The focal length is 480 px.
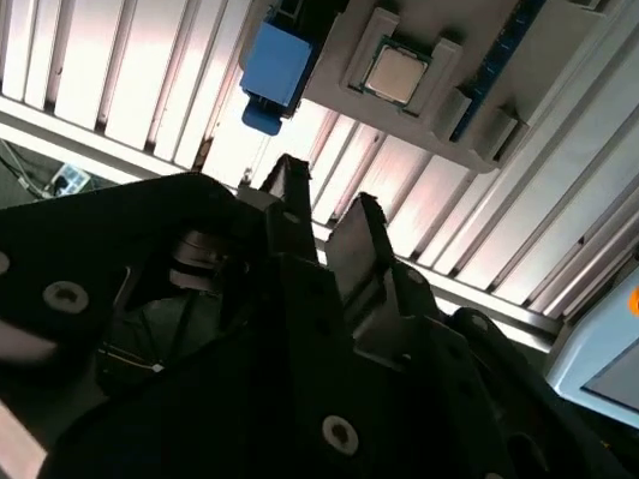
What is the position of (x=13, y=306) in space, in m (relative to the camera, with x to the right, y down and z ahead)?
(-0.042, 0.009, 0.062)

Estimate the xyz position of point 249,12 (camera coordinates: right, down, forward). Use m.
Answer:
(-0.048, -0.154, 0.317)

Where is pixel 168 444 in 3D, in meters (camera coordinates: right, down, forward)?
(-0.019, 0.026, 0.060)

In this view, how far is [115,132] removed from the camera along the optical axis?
1.185ft

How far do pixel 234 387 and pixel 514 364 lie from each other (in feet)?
0.23

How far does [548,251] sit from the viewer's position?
0.42 meters

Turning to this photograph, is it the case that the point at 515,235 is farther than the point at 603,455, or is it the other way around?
the point at 515,235

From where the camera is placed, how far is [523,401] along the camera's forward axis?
104 mm

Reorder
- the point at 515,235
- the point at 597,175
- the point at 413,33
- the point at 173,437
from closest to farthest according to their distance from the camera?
the point at 173,437 → the point at 413,33 → the point at 597,175 → the point at 515,235

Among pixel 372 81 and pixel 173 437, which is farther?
pixel 372 81

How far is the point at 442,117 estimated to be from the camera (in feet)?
1.11

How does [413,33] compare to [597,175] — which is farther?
[597,175]

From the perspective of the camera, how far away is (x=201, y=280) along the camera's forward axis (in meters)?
0.10

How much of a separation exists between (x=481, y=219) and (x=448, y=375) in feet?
1.11

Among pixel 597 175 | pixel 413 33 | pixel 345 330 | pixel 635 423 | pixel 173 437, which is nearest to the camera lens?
pixel 173 437

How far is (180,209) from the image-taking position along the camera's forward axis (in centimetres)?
10.0

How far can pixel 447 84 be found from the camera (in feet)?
1.10

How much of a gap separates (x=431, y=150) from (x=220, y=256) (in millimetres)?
285

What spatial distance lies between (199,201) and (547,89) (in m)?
0.31

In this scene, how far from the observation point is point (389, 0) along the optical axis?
1.003ft

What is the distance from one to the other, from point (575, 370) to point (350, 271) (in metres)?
0.38

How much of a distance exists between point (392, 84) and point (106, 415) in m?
0.30

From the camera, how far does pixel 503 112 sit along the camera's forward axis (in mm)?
338
